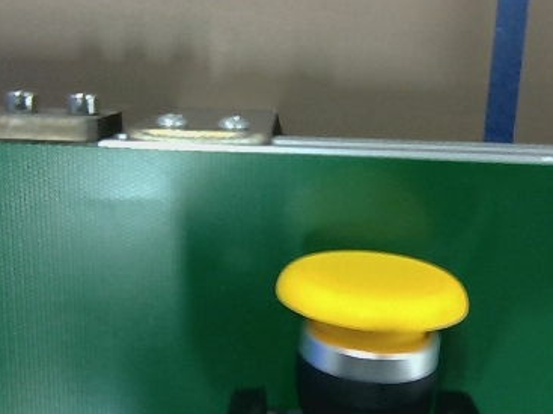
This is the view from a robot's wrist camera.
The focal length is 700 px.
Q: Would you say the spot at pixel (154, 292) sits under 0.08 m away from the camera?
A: No
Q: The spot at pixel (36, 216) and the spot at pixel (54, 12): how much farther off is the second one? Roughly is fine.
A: The spot at pixel (54, 12) is 0.06 m farther back.
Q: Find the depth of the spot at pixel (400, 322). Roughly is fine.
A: Depth: 0.14 m.
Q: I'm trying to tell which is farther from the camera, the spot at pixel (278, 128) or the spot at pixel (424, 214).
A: The spot at pixel (278, 128) is further.
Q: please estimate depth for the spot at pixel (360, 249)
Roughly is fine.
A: Looks like 0.17 m.
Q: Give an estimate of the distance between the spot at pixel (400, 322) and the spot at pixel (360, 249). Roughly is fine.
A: Looks like 0.03 m.
